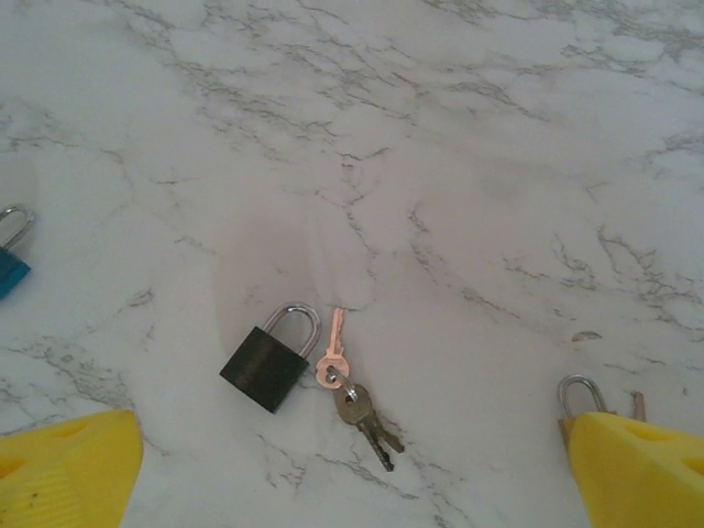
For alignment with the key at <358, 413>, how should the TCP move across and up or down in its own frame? right 0.001m, down 0.072m
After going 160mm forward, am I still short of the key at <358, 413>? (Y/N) N
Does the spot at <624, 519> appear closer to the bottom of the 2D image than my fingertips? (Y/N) Y
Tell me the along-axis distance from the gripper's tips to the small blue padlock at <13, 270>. 0.129m
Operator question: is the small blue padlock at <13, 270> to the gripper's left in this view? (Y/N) Y
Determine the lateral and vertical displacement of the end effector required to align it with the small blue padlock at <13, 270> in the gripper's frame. left 0.176m, down 0.022m
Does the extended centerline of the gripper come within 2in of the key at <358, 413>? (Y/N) N
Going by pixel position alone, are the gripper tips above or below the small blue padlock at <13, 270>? below
